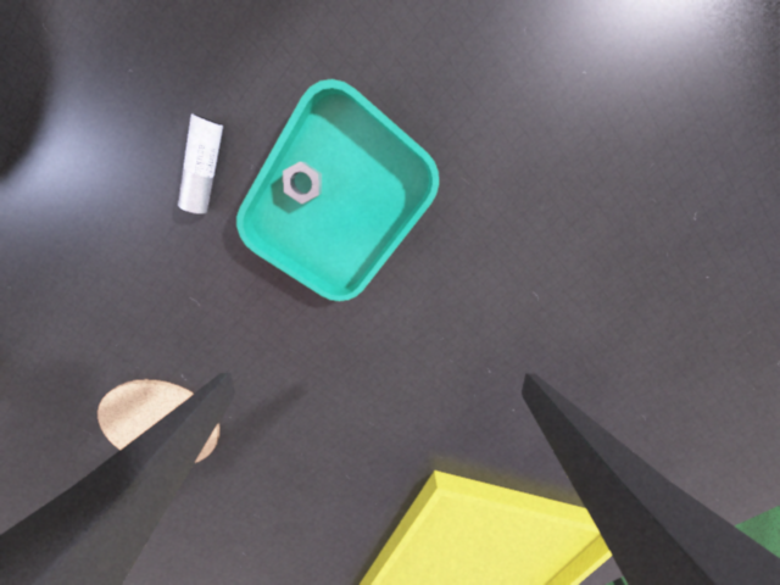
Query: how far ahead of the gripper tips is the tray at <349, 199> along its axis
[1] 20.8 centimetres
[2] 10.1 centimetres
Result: 2
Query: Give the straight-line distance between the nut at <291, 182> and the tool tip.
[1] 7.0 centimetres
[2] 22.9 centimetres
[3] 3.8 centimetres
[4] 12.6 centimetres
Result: 4
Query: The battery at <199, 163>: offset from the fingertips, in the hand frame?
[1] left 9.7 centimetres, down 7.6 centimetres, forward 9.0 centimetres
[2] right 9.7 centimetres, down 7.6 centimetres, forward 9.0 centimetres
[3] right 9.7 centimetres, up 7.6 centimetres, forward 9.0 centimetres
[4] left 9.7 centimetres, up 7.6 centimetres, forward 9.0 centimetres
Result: 4
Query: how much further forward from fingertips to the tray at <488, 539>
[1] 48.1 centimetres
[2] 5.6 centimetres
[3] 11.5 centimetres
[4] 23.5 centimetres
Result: 3
